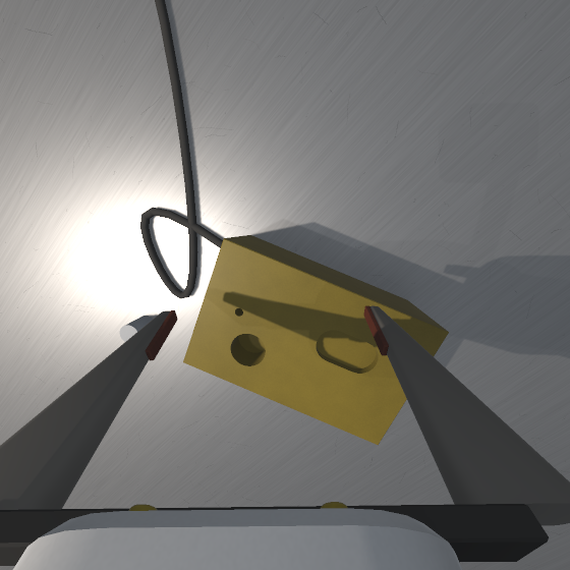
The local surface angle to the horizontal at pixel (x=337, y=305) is 0 deg.
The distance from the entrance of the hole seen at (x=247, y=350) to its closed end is 1.8 cm.
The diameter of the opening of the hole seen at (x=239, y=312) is 0.5 cm.
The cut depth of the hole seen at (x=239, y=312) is 1.0 cm.
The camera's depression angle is 76 deg.
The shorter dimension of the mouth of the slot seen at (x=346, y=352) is 2.1 cm.
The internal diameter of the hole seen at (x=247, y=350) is 2.3 cm.
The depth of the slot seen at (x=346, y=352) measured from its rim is 0.5 cm.
